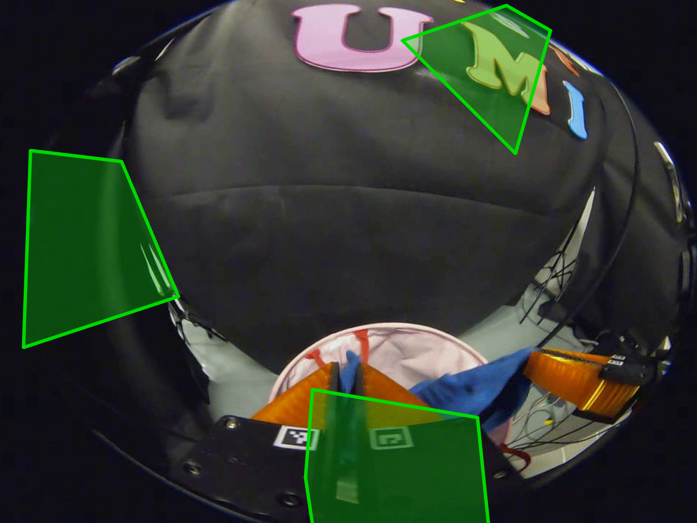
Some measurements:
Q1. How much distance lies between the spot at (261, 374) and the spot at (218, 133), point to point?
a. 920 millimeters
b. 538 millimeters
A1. a.

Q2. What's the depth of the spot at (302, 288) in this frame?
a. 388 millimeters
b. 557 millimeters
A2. b.

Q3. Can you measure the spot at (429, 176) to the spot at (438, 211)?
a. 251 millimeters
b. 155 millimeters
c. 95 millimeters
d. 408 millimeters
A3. c.

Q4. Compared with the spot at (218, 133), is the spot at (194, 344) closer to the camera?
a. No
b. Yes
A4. a.

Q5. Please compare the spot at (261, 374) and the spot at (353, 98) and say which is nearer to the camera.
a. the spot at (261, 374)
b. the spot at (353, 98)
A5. b.

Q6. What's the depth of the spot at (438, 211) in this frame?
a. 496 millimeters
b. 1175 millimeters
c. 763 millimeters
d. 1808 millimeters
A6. a.

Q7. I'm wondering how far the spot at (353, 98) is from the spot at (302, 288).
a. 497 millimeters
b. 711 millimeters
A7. a.

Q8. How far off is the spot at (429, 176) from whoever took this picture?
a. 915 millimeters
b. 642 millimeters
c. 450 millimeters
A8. c.

